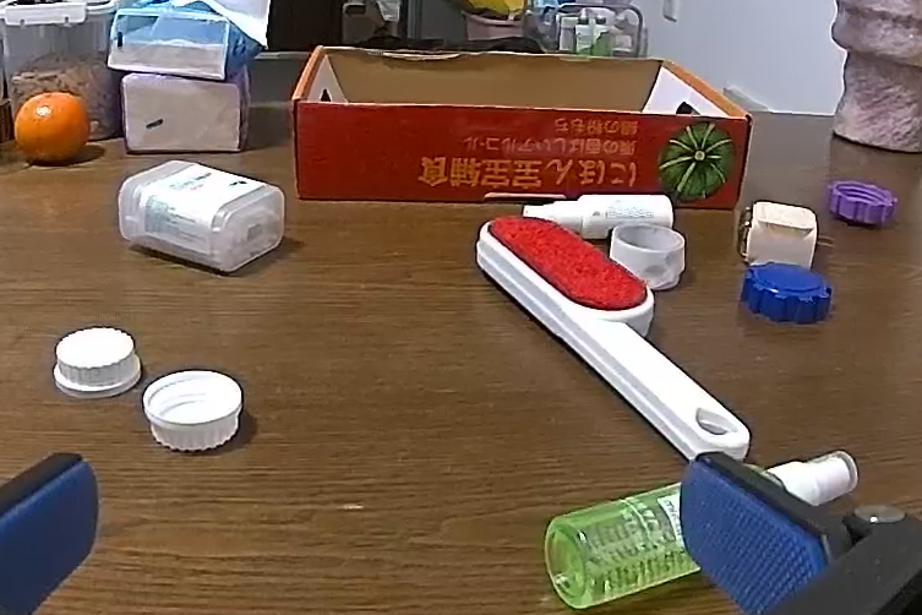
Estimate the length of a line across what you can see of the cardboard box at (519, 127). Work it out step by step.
Real span ≈ 32.2 cm
Edge pixels: (293, 123), (749, 133)
Span in the image = √((749 − 293)² + (133 − 123)²) = 456 px
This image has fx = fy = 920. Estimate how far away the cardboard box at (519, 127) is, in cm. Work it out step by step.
Depth = focal length × real span / span in the image = 920 × 32.2 / 456 = 65.0 cm
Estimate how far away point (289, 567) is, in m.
0.298
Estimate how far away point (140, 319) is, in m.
0.466
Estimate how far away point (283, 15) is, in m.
4.966
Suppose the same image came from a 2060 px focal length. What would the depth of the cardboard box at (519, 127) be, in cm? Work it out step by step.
Depth = focal length × real span / span in the image = 2060 × 32.2 / 456 = 145.5 cm
